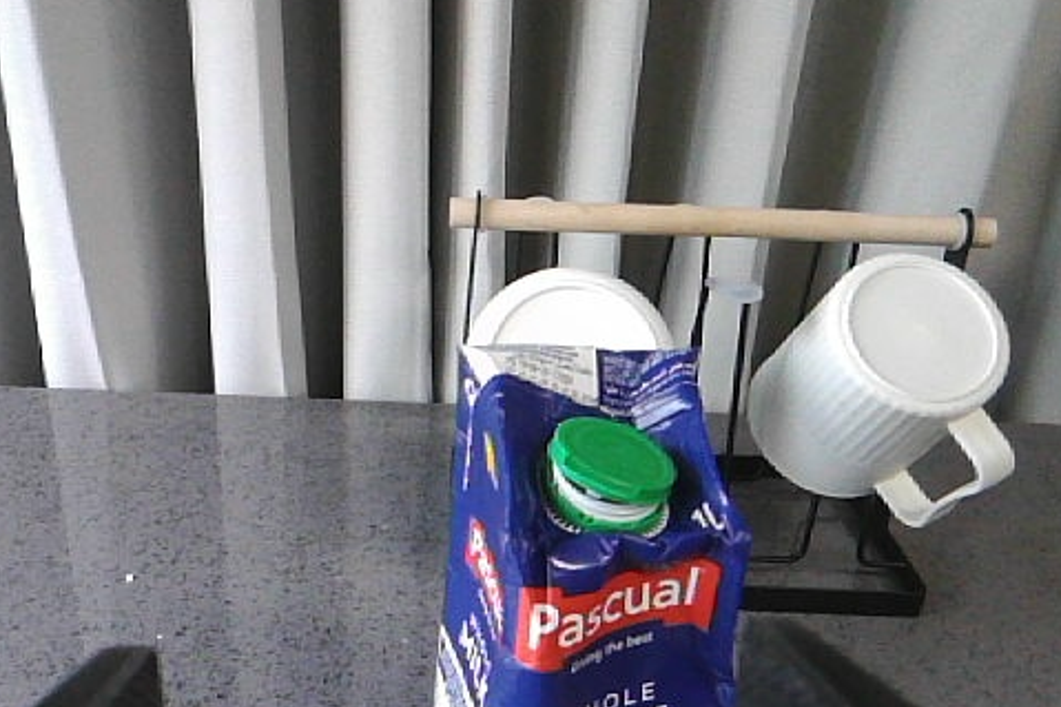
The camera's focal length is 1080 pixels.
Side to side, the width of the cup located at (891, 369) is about 9.9 centimetres.
